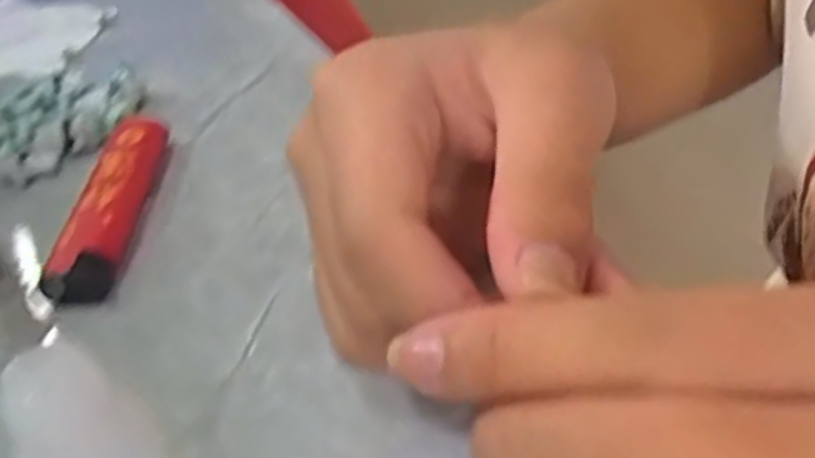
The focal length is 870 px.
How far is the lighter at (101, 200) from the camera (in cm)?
25.9
